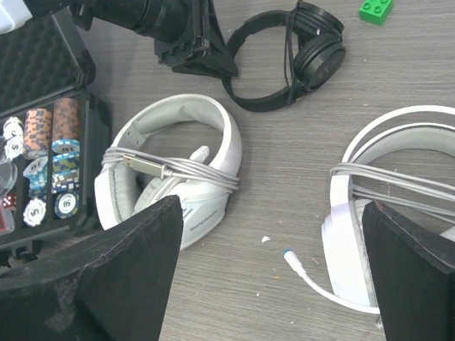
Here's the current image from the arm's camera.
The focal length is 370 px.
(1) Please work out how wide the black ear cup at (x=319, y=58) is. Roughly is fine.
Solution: 68 mm
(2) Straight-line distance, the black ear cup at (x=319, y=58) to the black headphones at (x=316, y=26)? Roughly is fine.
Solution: 46 mm
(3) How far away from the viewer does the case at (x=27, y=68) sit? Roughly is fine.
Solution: 566 mm
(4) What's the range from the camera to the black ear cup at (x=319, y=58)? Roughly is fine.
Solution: 430 mm
